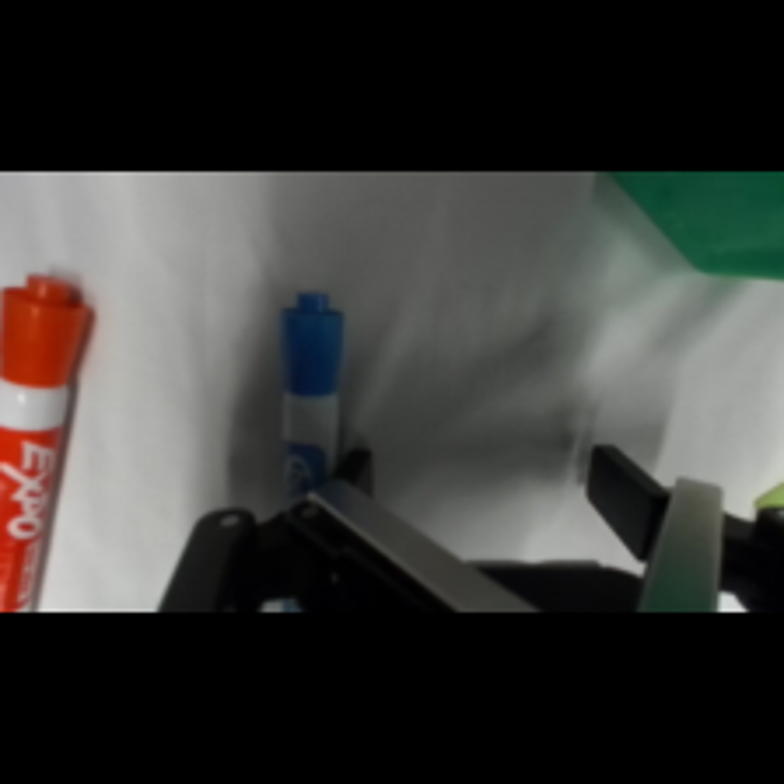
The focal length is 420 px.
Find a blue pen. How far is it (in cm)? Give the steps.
Pixel: (313, 330)
Edges: (285, 399), (337, 399)
Size in pixels = 337 - 285 = 52 px
Physical size ≈ 1.6 cm
Distance from the camera = focal length · physical size / size in pixels = 420 · 1.6 / 52 = 12.9 cm
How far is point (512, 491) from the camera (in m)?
0.160
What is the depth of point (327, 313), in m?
0.128
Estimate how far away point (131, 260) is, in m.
0.120
